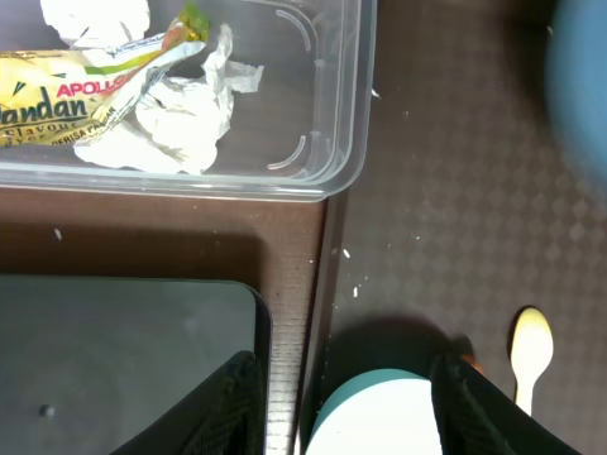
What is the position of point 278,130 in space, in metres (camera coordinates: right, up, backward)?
(-0.015, 0.063, -0.270)

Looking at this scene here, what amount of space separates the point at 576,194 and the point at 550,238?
0.130ft

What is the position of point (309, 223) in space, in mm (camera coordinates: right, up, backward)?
(4, 3, -278)

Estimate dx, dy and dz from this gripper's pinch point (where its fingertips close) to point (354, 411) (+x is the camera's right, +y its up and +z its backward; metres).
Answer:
(0.023, -0.078, -0.152)

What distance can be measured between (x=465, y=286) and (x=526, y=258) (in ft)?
0.172

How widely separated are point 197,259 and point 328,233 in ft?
0.284

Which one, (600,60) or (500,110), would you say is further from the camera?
(500,110)

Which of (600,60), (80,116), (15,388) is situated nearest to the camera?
(80,116)

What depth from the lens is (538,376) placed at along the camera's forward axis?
292 millimetres

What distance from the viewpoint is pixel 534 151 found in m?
0.287

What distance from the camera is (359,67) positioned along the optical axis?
0.565ft

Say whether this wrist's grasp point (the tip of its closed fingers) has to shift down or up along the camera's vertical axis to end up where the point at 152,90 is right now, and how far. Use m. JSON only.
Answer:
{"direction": "up", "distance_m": 0.104}

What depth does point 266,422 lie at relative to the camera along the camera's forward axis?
11.05 inches

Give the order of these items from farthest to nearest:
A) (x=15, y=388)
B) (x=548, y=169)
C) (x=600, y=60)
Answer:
(x=548, y=169), (x=15, y=388), (x=600, y=60)

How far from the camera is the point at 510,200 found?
0.941 feet

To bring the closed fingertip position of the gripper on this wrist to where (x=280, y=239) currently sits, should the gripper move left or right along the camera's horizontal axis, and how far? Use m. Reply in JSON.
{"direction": "left", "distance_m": 0.024}

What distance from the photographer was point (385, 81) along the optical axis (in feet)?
0.903

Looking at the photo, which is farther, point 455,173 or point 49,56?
point 455,173

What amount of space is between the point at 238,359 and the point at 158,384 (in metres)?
0.214

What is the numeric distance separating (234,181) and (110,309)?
0.111 meters

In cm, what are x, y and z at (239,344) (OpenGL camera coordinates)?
(-4.1, -7.7, -27.6)

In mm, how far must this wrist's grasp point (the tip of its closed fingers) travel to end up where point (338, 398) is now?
179

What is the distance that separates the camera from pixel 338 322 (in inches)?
11.02

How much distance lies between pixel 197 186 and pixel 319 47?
0.119 metres

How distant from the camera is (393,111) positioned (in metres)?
0.277

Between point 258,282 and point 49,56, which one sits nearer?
point 49,56

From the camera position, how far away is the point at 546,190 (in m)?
0.289
